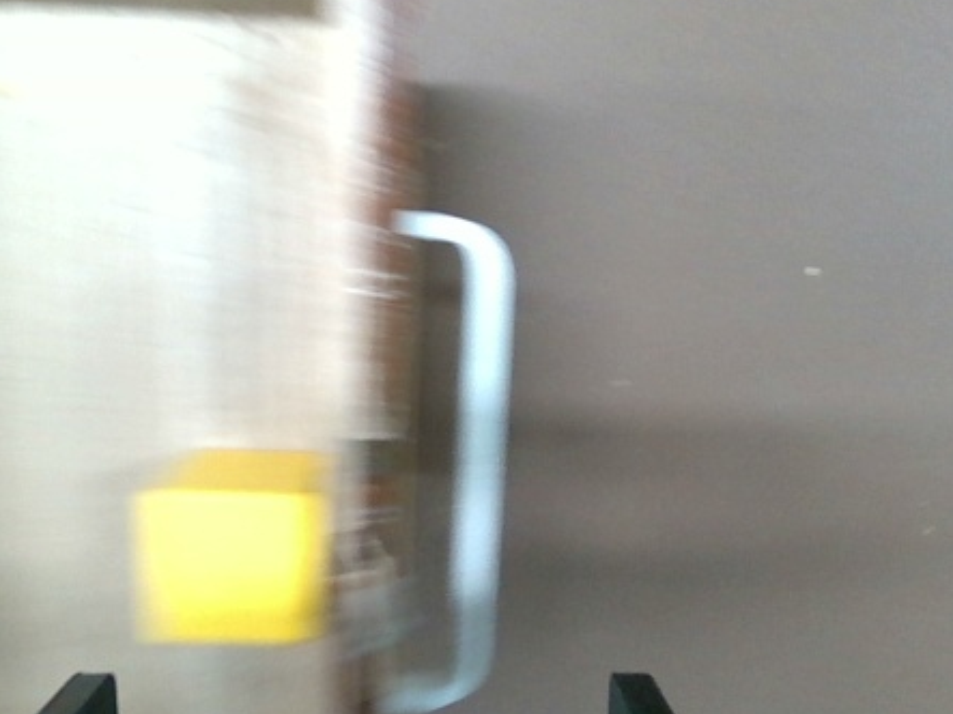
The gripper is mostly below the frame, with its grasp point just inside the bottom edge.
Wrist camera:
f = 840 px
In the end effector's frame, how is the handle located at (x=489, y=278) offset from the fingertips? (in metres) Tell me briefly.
It's 0.044 m right, 0.094 m up and 0.240 m forward.
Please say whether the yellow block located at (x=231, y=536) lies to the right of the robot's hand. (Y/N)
N.
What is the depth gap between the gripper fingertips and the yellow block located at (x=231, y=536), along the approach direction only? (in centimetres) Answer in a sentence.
The approach-axis offset between the TCP and the yellow block located at (x=231, y=536) is 8.7 cm.
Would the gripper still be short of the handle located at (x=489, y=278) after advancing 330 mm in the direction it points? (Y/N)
N.
